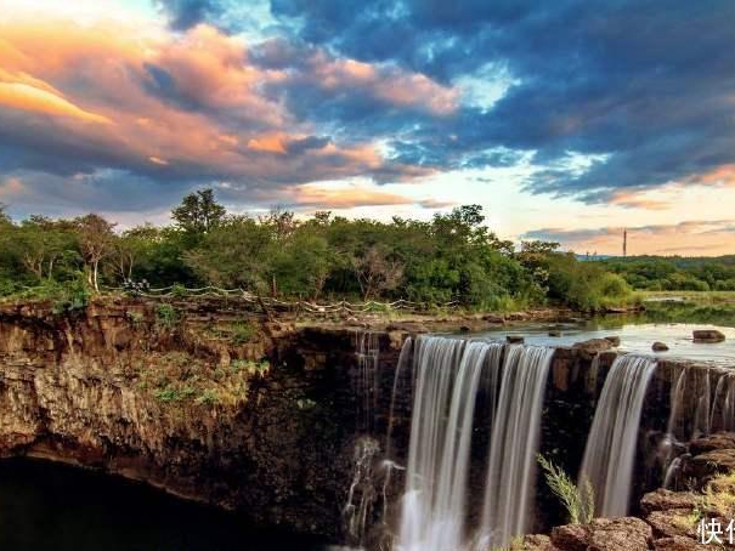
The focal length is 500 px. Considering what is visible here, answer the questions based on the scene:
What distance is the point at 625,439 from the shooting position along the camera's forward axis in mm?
11238

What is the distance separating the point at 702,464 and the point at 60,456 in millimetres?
23049

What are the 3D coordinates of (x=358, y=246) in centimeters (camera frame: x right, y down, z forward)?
(-40, -153, 2676)

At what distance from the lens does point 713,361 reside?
529 inches

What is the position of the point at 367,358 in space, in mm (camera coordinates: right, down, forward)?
(36, 2895, 17390)

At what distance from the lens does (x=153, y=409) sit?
1900 centimetres

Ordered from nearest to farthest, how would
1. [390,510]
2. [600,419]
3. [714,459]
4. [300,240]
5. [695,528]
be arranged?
[695,528]
[714,459]
[600,419]
[390,510]
[300,240]

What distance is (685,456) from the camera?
7820 millimetres

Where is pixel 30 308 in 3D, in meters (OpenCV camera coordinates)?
(-13.31, 1.33, 20.70)

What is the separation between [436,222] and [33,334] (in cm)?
2117

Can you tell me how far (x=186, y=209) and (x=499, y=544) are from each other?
25093 millimetres

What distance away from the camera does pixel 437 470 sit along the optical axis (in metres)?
15.5

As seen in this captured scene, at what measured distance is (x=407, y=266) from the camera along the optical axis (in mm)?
26914

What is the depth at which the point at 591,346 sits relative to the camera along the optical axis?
572 inches

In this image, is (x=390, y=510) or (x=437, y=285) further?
(x=437, y=285)

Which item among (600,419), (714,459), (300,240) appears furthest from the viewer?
(300,240)

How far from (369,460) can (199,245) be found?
16696mm

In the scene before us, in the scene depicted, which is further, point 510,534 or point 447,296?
point 447,296

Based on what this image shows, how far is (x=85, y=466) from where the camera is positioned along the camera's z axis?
67.6 ft

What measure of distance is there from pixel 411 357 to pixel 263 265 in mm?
9603

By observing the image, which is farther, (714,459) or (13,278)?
(13,278)

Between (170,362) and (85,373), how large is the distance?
368 centimetres

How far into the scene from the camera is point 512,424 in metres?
13.9
